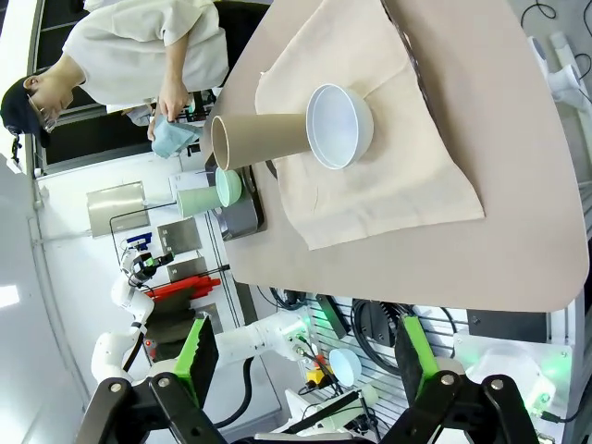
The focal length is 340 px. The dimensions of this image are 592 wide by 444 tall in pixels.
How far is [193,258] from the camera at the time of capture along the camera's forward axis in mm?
4371

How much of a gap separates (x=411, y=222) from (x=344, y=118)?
17.4 cm

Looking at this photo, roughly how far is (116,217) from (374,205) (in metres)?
4.28

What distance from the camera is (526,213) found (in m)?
0.28

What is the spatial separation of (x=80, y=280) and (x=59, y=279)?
29.8 cm

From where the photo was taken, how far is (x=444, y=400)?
0.09m

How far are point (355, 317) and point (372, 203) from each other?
45.7 cm

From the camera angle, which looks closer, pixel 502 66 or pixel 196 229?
pixel 502 66

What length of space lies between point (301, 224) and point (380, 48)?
0.37 m

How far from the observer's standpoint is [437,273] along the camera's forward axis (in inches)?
15.71

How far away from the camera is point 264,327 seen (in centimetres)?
108.3

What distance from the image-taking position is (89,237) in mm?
3787

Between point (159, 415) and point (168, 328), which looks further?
point (168, 328)

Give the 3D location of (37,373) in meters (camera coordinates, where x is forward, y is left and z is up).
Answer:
(2.503, 2.690, -1.495)

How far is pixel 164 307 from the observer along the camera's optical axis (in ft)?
13.77

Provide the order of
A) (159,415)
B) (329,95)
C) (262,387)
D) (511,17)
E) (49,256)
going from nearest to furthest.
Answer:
(159,415)
(511,17)
(329,95)
(49,256)
(262,387)

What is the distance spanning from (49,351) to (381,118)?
4213mm

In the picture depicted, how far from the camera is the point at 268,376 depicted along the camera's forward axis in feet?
14.95

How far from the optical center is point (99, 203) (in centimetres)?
386.7

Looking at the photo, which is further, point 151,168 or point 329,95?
point 151,168

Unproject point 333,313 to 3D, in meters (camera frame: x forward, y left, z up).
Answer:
(0.928, -0.104, -0.238)

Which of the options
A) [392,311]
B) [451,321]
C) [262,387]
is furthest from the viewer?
[262,387]

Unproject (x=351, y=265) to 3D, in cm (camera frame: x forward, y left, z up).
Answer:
(56.7, -9.3, -6.3)
